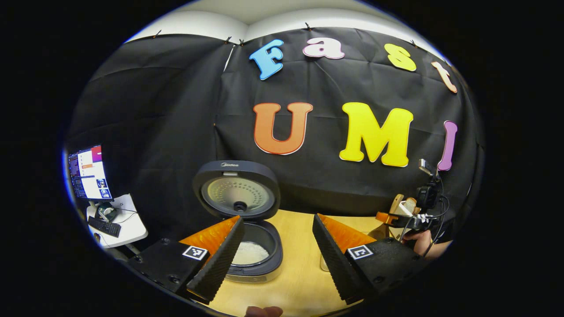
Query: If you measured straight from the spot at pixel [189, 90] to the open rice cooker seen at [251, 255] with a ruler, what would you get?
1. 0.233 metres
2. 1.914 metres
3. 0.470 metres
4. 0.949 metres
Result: 4.
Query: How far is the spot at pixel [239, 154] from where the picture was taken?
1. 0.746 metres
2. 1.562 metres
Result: 1.
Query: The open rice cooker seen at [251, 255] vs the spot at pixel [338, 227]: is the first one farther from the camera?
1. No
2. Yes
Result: 2.
